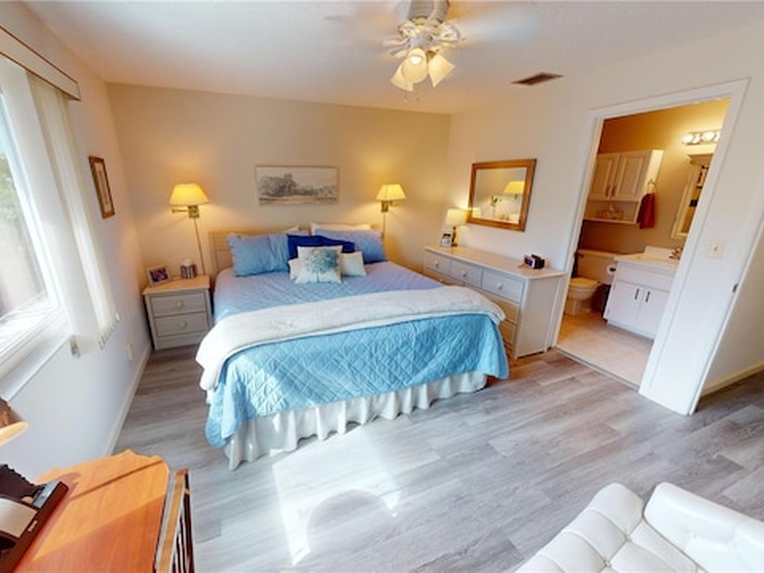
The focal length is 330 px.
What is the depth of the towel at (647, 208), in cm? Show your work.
Edge pixels: (647, 193), (646, 229)
Real size ≈ 38.8 cm
Apparent size = √((647 − 646)² + (229 − 193)²) = 36 px
Depth = focal length × real size / apparent size = 330 × 38.8 / 36 = 355.7 cm
